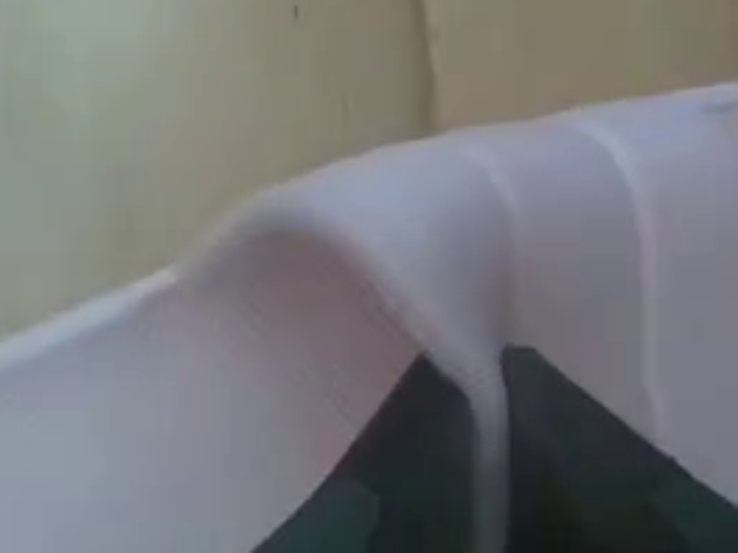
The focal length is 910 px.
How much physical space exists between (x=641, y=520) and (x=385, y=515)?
0.018 metres

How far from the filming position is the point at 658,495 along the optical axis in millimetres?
69

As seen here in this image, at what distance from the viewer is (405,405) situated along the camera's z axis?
0.088 metres

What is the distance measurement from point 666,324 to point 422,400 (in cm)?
6.4

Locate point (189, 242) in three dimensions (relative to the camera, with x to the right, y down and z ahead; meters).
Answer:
(-0.028, -0.006, 0.146)

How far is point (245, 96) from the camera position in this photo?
0.150 m

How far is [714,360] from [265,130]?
8.1cm

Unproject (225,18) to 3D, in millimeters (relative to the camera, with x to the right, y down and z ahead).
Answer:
(-24, -43, 150)

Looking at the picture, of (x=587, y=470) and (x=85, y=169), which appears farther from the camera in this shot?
(x=85, y=169)

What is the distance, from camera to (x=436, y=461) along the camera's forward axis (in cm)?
7.6

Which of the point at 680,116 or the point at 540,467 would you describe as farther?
the point at 680,116

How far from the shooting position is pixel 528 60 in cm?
16.3

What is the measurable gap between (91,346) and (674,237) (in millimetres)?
91

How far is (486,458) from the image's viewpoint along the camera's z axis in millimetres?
88

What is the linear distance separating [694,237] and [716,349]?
1.8 cm

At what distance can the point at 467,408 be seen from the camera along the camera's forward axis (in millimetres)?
88

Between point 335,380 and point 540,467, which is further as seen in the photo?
point 335,380

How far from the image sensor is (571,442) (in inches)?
3.12

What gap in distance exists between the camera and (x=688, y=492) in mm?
70

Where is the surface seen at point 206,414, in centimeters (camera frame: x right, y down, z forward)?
(-2.5, 2.1, 14.0)
